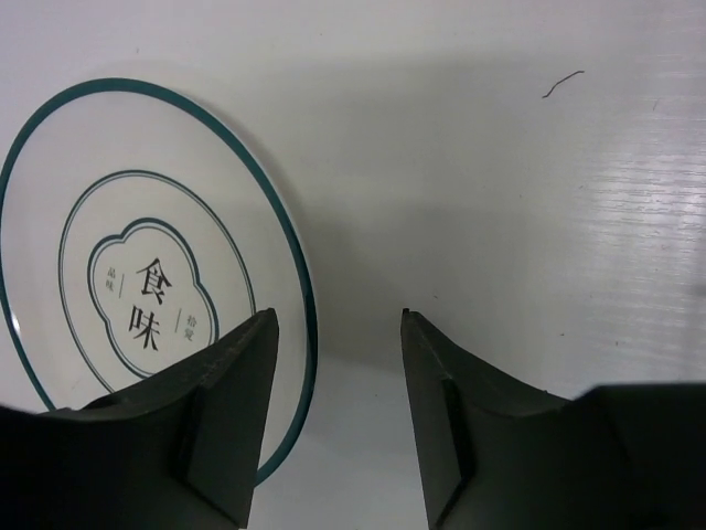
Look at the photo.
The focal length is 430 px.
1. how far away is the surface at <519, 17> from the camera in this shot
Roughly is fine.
12 cm.
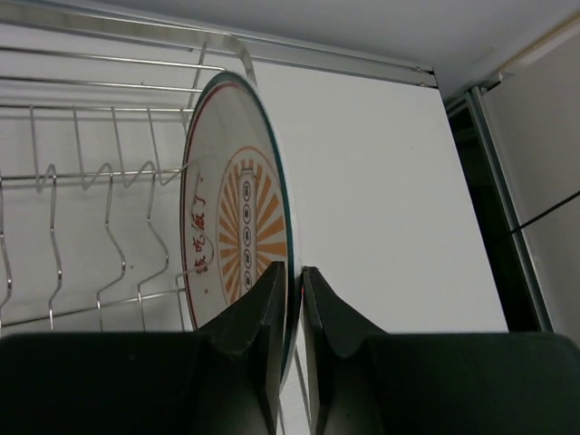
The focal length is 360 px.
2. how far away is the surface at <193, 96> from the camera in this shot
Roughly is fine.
38 cm.
